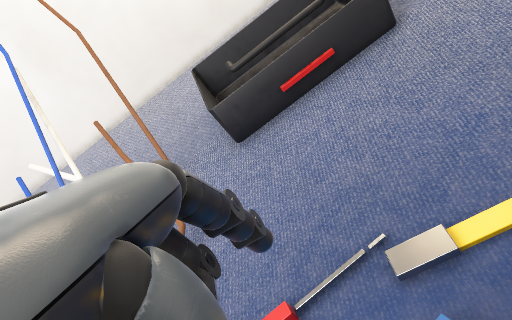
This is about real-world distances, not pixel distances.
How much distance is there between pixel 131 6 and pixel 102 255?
1603 millimetres

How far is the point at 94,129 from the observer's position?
1690mm

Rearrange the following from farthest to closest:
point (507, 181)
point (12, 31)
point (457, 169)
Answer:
point (12, 31), point (457, 169), point (507, 181)

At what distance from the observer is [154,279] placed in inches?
3.25

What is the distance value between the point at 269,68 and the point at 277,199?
33.4 centimetres

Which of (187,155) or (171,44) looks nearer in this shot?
(187,155)

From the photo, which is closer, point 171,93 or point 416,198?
point 416,198

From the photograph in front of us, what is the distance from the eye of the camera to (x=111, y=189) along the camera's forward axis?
96 millimetres

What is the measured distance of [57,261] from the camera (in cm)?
6.7

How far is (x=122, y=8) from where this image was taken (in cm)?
147.8

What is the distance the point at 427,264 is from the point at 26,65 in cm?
157.9

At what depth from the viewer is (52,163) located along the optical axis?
3.559ft

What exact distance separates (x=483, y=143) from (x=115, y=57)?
1401 millimetres

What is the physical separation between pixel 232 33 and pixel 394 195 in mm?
1224

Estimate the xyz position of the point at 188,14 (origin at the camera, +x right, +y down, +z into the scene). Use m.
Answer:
(-0.277, -0.598, 1.555)

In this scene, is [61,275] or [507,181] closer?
[61,275]

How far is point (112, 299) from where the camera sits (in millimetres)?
76

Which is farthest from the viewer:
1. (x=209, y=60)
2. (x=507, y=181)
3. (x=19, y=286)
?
(x=209, y=60)

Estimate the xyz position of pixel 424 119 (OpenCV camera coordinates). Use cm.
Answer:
(31.5, -7.6, 70.8)

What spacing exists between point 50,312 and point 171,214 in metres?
0.054

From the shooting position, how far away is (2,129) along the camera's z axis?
1.583 metres

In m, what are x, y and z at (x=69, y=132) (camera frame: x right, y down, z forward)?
(-0.821, -0.121, 1.667)

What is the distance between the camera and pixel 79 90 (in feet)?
5.213
